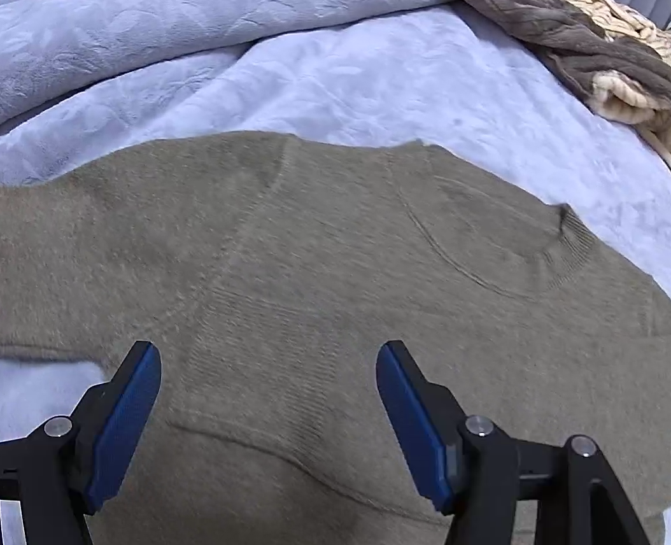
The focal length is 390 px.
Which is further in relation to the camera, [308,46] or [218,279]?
[308,46]

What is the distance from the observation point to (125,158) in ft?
0.706

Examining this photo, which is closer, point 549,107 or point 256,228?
point 256,228

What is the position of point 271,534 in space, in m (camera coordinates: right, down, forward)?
(-0.025, 0.129, 0.159)

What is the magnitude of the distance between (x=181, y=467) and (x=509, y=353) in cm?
19.7

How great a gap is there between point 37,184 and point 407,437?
28.9 cm

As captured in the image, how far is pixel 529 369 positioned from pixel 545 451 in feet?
0.530

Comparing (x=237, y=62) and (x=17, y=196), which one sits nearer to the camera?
(x=17, y=196)

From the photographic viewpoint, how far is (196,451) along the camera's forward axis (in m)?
0.171

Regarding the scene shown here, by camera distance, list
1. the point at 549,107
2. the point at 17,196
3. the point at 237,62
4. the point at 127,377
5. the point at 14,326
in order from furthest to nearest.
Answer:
the point at 549,107 > the point at 237,62 > the point at 17,196 > the point at 14,326 > the point at 127,377

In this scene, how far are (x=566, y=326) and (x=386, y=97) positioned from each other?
228mm

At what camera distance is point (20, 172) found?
0.710 feet

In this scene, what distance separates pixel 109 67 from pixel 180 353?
25.1cm

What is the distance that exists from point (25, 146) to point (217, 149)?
15.8 cm

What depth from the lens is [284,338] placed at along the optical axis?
204mm

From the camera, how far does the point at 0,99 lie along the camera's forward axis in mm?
208

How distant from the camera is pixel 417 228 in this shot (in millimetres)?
248

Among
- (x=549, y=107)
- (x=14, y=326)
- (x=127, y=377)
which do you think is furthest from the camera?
(x=549, y=107)

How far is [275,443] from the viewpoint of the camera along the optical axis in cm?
18.0

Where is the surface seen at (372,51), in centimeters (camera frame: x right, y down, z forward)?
(4.4, -21.5, 34.2)

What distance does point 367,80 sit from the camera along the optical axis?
0.313 metres

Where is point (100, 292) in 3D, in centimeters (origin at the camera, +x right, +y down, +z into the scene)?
(-12.6, 1.3, 18.5)

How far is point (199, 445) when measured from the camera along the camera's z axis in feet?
0.567
